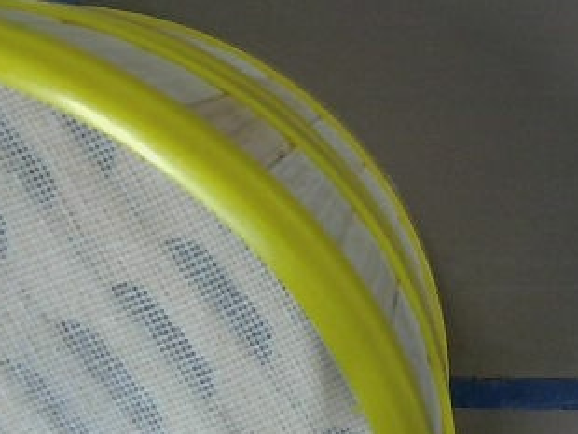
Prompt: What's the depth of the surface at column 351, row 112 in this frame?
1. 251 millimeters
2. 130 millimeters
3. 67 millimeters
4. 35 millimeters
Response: 1

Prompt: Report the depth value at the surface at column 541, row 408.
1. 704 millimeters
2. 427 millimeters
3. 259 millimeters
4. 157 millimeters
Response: 3

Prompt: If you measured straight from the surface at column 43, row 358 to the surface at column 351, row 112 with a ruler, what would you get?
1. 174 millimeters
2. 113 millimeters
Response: 2

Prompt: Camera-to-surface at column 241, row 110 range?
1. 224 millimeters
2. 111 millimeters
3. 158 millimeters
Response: 3

